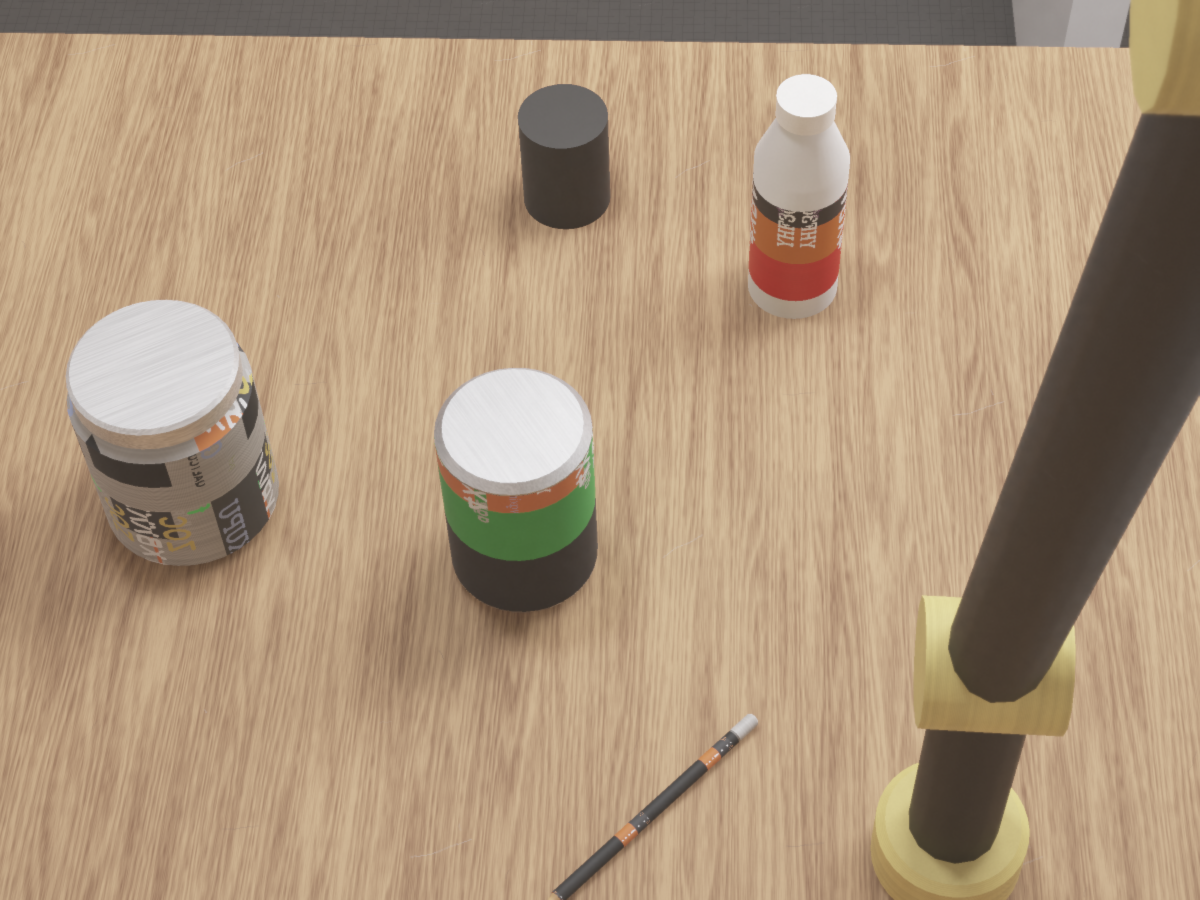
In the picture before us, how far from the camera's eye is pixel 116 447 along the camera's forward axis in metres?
0.998

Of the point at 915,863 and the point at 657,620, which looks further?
the point at 657,620

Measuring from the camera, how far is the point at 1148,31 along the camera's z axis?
411mm

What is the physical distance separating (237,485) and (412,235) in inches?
8.96

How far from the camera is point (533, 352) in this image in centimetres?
115.1

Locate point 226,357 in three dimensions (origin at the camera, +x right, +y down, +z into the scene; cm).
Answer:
(-17.8, -4.4, 100.8)

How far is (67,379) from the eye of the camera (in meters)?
1.004

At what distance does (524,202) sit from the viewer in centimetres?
121.5

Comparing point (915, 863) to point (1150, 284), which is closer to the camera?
point (1150, 284)

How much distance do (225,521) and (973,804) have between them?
396 mm

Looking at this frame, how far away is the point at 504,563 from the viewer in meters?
1.014

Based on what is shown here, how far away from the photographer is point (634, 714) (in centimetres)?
101.9

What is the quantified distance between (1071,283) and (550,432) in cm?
35.1

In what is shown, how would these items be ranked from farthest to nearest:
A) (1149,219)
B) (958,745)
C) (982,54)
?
1. (982,54)
2. (958,745)
3. (1149,219)

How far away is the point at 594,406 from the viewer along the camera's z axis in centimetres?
112.9

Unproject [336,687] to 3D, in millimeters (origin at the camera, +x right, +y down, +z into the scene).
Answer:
(-128, 116, 1031)

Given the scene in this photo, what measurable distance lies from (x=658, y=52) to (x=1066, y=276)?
28.9cm
